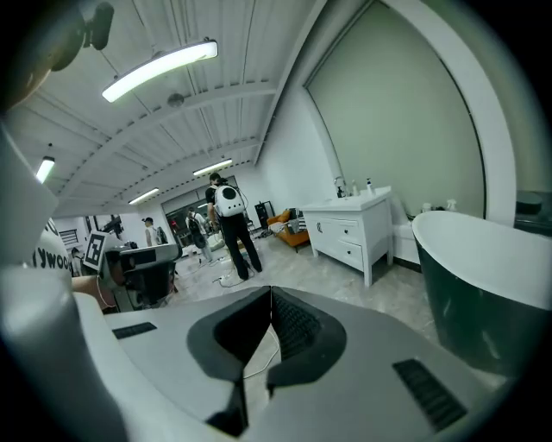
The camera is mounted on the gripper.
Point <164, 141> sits 74.5 in from the camera.
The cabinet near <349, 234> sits 42.0 in from the camera.
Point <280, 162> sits 118.0 in from the camera.
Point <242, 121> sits 94.4 in from the camera.
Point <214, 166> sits 130.4 in from the camera.
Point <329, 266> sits 60.8 in from the camera.
